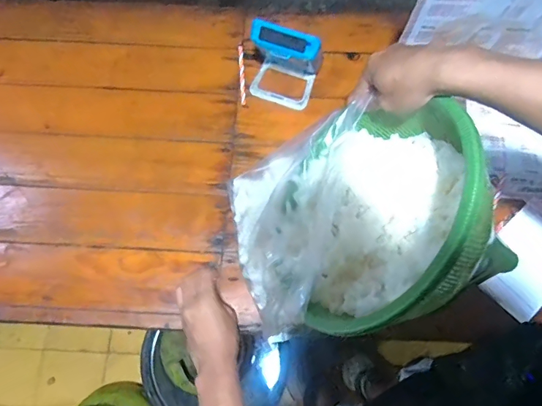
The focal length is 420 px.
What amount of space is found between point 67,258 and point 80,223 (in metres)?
0.054

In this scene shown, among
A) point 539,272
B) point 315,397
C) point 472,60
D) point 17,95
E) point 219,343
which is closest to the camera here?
point 472,60

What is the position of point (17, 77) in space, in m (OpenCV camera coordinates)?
(-0.411, -0.203, 0.686)

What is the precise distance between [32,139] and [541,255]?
2.580 feet

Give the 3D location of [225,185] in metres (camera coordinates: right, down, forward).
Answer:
(-0.069, -0.026, 0.646)

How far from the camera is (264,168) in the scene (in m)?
0.633

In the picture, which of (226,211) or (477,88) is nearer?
(477,88)

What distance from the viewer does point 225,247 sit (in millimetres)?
626

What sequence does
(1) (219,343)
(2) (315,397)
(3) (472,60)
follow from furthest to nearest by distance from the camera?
(2) (315,397), (1) (219,343), (3) (472,60)

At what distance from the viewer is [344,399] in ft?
4.031

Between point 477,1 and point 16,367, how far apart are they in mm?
1492

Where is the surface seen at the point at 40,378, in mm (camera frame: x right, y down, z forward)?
(-698, 532, 1281)

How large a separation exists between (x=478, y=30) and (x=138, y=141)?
1.661ft

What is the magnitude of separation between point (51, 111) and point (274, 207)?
40.4cm

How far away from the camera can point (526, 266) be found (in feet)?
1.994

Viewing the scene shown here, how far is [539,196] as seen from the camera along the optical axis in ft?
2.084

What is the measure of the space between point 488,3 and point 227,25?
0.413 meters

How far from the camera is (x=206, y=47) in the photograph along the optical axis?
2.351 ft

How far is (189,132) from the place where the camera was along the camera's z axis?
67.4cm

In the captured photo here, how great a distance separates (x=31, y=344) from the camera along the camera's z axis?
1.321m

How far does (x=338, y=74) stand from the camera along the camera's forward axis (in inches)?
27.93

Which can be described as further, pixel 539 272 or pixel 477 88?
pixel 539 272

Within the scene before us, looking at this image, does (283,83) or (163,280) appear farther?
(283,83)
